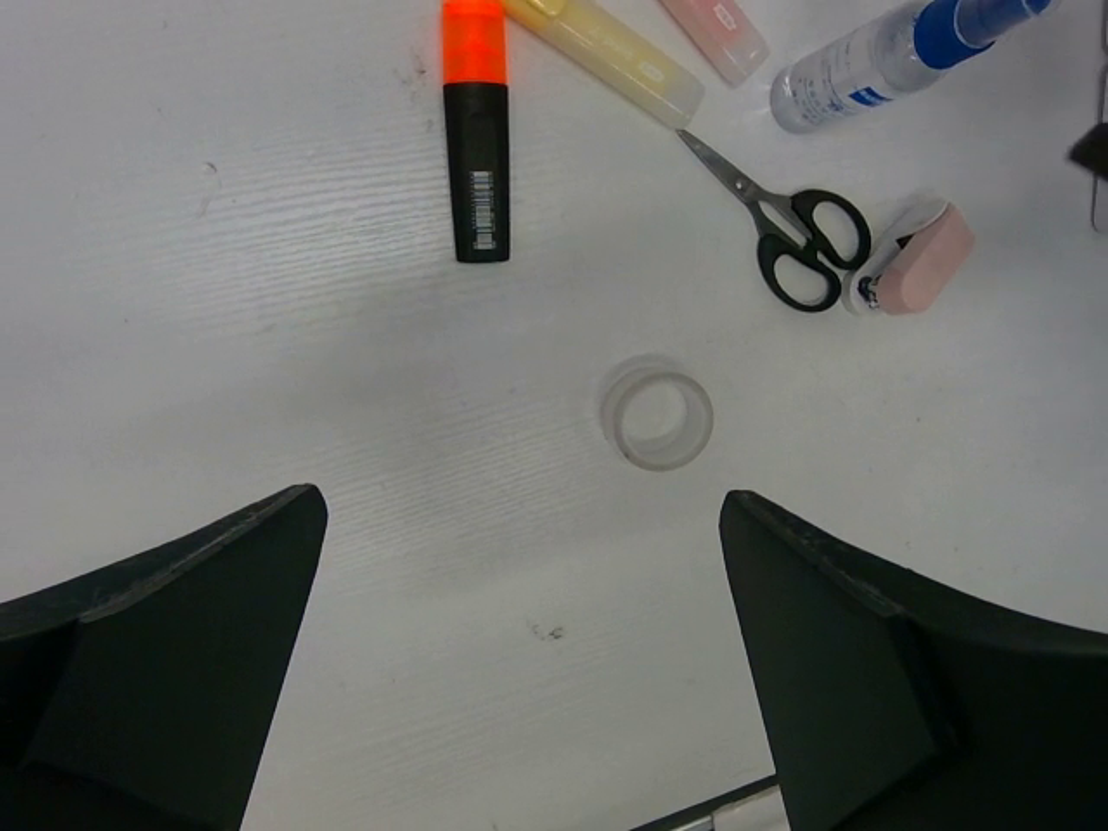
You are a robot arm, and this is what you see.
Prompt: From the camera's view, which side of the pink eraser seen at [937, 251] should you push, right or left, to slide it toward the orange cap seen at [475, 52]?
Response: right

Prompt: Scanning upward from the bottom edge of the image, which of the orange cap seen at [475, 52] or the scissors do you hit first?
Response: the scissors

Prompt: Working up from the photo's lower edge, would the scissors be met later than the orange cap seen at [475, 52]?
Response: no

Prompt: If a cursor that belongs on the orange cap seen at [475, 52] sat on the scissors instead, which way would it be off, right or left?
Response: right

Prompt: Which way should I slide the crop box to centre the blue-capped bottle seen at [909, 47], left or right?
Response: right

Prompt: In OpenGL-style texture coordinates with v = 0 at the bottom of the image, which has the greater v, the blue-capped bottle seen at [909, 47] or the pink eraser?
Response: the blue-capped bottle

